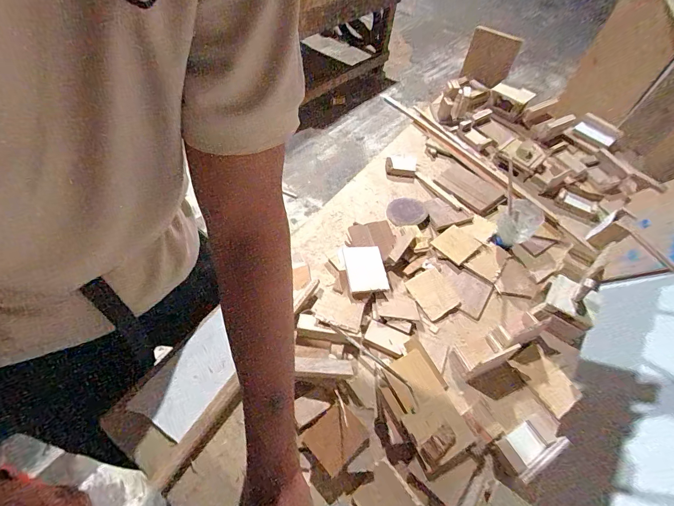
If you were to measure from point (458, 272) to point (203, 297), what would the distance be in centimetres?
44.9

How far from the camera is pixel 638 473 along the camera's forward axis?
0.794m

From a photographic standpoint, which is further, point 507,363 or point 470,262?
point 470,262

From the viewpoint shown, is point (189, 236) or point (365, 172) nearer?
point (189, 236)

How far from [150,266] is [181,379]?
0.607 feet

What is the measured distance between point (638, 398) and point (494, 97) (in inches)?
34.70

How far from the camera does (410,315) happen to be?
565mm

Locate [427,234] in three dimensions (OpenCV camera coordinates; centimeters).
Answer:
(17.9, -3.6, 67.1)

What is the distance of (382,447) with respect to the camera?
45.0 cm

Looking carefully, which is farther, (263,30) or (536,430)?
(536,430)

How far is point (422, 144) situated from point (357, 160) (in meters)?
1.294

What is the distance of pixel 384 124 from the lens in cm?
215.1

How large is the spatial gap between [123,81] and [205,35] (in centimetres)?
5.2

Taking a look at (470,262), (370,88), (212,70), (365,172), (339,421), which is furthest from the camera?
(370,88)

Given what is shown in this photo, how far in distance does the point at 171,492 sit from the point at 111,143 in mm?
432

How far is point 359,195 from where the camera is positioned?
0.727 metres

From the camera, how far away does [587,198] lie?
743 millimetres

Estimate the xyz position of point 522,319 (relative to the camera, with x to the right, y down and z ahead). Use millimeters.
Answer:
(303, 109, 557)

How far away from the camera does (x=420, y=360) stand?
1.682 feet

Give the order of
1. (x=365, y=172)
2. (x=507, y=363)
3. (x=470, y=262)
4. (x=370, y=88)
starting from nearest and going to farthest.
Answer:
(x=507, y=363) → (x=470, y=262) → (x=365, y=172) → (x=370, y=88)

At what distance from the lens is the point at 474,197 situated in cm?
72.1

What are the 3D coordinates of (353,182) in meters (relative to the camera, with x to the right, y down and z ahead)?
(0.036, -0.157, 0.756)

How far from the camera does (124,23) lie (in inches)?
6.67
